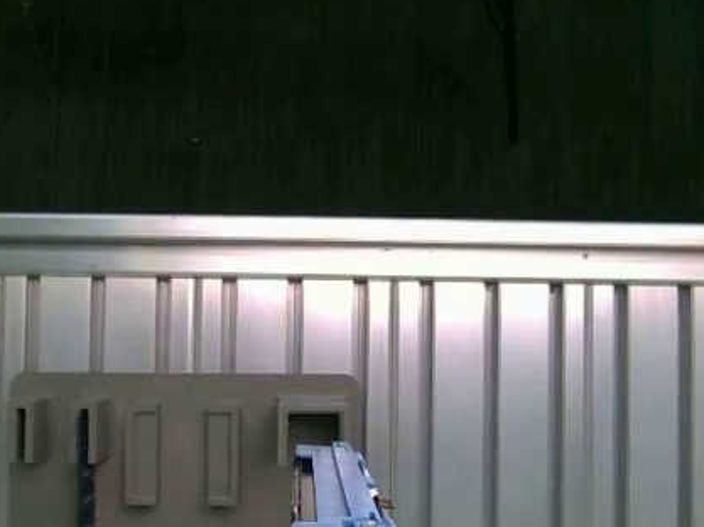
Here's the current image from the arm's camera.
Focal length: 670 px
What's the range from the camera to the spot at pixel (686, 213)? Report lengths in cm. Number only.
128.0

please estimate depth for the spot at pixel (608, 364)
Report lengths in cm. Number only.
41.3

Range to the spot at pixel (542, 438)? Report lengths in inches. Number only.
15.9

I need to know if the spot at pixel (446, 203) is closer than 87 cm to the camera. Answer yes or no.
No

